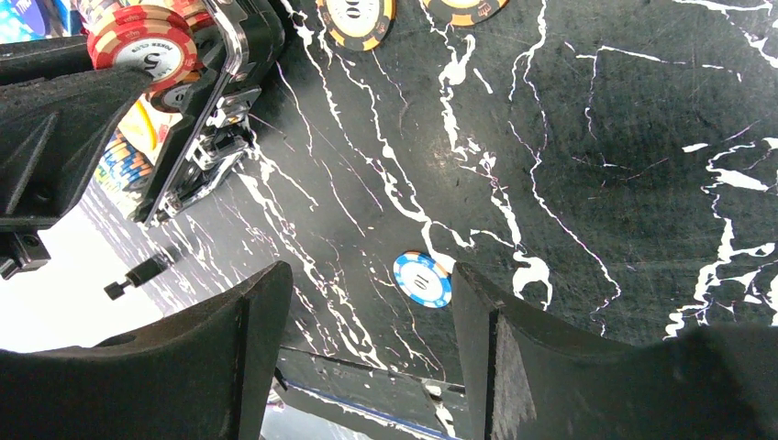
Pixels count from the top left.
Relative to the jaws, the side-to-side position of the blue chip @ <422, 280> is 3 centimeters right.
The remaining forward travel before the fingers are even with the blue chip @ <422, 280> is 4 centimeters.
